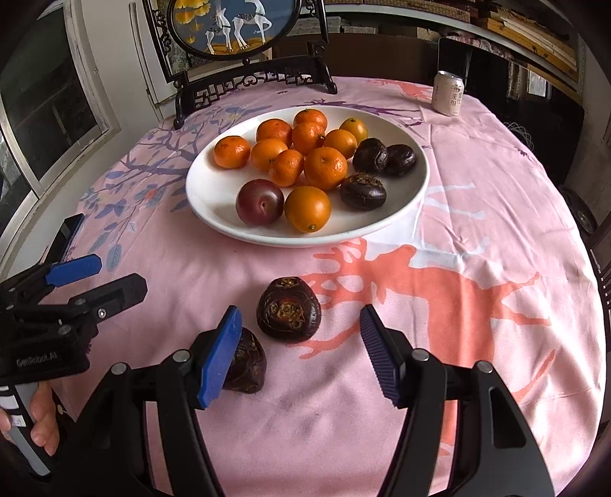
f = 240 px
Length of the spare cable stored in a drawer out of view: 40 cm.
Give me the range from the camera to the spot at pixel column 471, row 417. A rough figure will do.
Approximately 5 cm

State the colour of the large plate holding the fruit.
The plate is white.

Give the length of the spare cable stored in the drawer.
The spare cable is 40 cm long.

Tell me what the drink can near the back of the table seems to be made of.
It seems to be made of metal.

Compare the spot at pixel column 221, row 403 with the drink can at column 449, row 93: which one is closer to the camera?
The spot at pixel column 221, row 403

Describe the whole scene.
A table draped with a patterned cloth holds a plate of mixed fruit, with two dark, wrinkled objects lying in front of it. Black gripper parts reach in from the bottom and left, and someone's fingers show at the lower left. Behind the plate are a can and a decorative framed picture on a stand, with a window to the left and shelving at the back right.

